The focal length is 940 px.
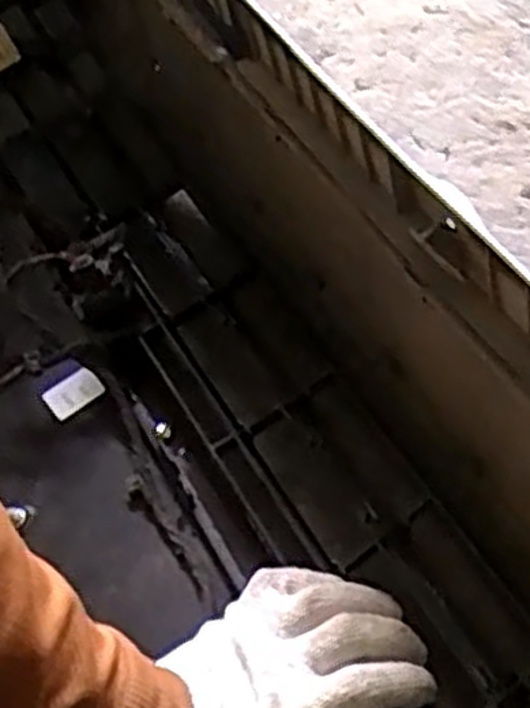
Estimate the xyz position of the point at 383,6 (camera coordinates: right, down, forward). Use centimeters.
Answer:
(12.9, -38.1, 100.4)

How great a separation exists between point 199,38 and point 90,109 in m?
0.21

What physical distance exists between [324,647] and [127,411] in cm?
25.4

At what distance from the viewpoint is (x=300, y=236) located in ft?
2.52

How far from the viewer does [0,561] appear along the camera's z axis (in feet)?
1.44

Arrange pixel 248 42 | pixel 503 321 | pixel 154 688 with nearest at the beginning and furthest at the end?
pixel 503 321 → pixel 154 688 → pixel 248 42

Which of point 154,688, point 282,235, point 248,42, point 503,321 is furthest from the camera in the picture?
point 282,235

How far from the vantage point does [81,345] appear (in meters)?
0.73

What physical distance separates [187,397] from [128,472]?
0.07 metres

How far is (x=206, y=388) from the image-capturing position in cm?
71.5

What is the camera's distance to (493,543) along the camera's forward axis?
63.2 cm

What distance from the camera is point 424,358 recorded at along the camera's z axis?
640 mm

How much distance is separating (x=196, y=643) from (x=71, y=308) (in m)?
0.33

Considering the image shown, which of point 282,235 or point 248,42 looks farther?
point 282,235

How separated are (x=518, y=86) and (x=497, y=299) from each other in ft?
1.61

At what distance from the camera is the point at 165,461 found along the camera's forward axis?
703 mm

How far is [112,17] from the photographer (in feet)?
2.97

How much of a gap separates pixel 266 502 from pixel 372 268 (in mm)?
177

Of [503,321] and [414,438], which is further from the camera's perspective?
[414,438]

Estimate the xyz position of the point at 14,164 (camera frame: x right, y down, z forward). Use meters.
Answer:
(-0.215, -0.165, 0.839)

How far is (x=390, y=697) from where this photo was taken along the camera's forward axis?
1.751ft

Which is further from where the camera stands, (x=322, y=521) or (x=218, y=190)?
(x=218, y=190)

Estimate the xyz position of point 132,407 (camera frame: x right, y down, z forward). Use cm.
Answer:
(-9.7, 3.9, 72.8)
